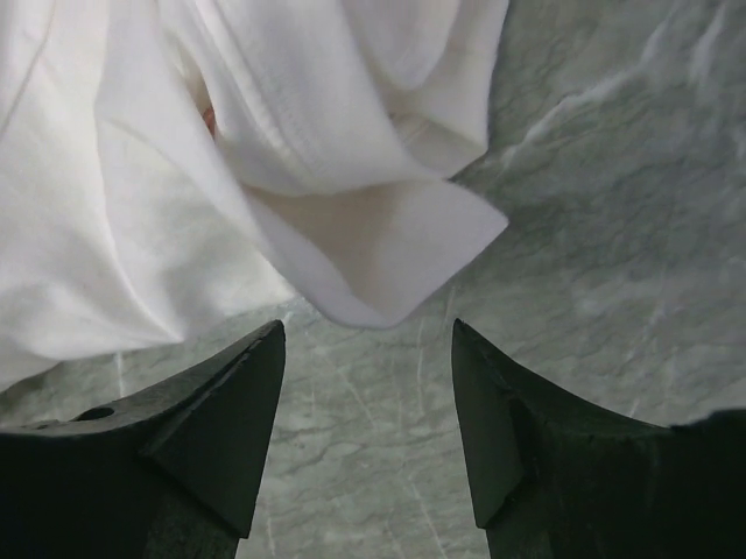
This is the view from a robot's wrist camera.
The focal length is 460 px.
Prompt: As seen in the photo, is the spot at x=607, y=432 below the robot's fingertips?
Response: Yes.

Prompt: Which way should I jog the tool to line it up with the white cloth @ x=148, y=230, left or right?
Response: Left.

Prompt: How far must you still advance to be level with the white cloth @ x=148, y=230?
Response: Approximately 0.8 inches.

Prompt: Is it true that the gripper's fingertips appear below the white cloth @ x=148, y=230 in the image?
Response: Yes.

